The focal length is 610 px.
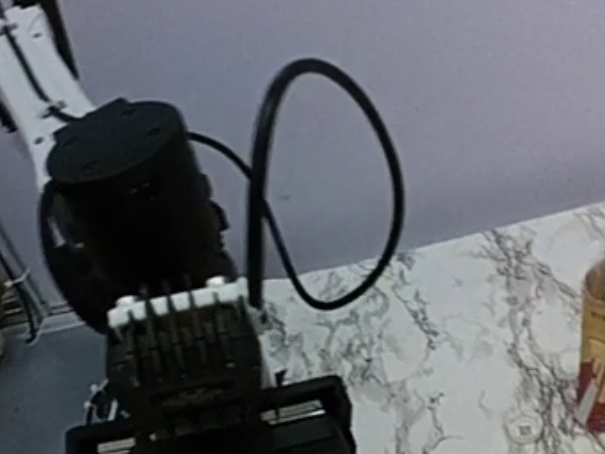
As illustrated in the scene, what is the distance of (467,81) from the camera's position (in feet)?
2.357

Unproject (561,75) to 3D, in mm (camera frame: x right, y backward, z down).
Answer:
(329, -719, -193)

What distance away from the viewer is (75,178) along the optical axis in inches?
8.22

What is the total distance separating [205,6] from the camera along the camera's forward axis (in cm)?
65.6

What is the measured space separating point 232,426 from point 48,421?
22.17 inches

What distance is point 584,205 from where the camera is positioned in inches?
32.00

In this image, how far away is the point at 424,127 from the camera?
2.444 ft

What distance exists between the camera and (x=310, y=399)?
211mm

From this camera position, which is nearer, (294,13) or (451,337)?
(451,337)

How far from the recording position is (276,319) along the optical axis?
0.715m

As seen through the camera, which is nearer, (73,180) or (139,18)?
(73,180)

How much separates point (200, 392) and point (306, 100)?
2.007 ft

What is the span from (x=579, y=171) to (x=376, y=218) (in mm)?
292

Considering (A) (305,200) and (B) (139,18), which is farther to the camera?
(A) (305,200)

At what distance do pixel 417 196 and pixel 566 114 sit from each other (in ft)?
0.749

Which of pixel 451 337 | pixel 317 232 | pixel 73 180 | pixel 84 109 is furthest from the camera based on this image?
pixel 317 232

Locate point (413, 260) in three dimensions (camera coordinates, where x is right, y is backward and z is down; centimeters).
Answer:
(13.6, -74.3, 4.1)

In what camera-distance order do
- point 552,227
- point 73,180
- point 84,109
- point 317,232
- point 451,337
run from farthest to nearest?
point 317,232, point 552,227, point 451,337, point 84,109, point 73,180

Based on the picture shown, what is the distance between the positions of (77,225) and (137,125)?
0.045 meters

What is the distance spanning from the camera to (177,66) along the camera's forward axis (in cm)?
68.9

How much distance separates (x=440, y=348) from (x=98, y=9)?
526 millimetres

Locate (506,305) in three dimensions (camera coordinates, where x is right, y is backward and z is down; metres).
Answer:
(0.219, -0.632, 0.082)

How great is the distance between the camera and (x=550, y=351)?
0.559m
